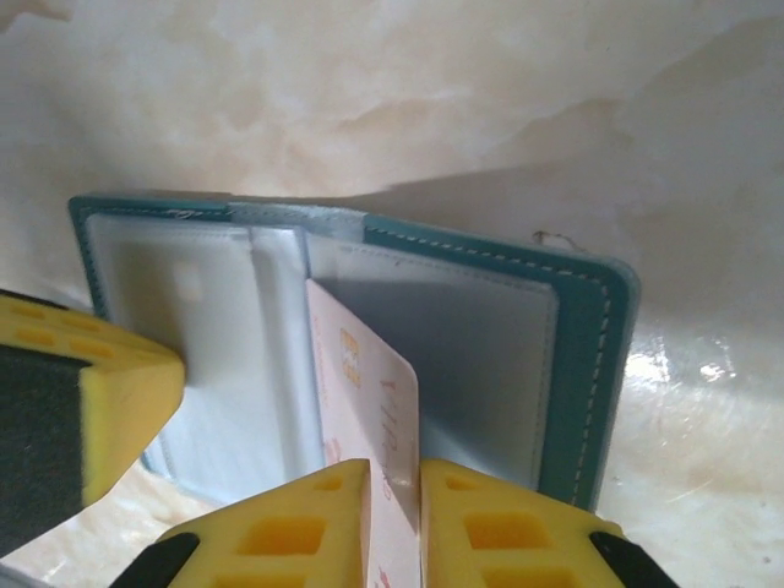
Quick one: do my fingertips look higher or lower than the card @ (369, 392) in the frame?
In the frame, the fingertips appear lower than the card @ (369, 392).
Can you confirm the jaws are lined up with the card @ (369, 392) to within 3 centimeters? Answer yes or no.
Yes.
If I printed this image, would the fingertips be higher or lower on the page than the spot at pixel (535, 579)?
In the image, the fingertips appear higher than the spot at pixel (535, 579).
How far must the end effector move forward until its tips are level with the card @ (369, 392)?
Something like 0.014 meters.
